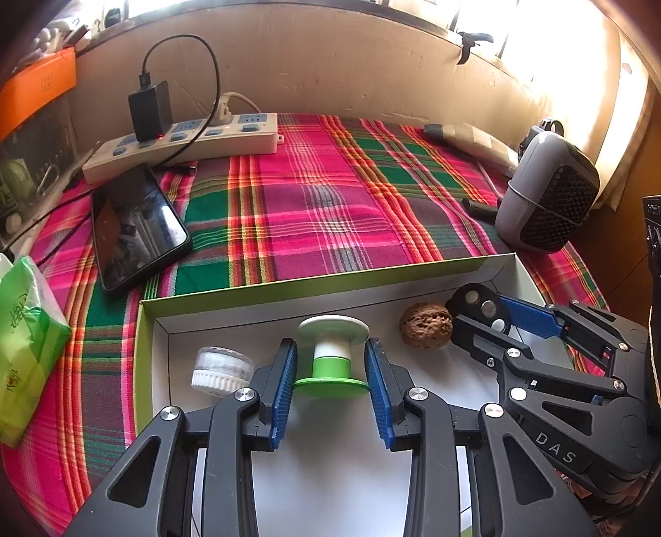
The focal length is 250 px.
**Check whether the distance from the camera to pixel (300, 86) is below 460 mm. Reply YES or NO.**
YES

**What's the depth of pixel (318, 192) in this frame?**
209 mm

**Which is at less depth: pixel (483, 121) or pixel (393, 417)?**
Pixel (393, 417)

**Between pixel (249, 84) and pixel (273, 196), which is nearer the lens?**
Pixel (273, 196)

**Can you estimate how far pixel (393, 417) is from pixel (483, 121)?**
610 mm

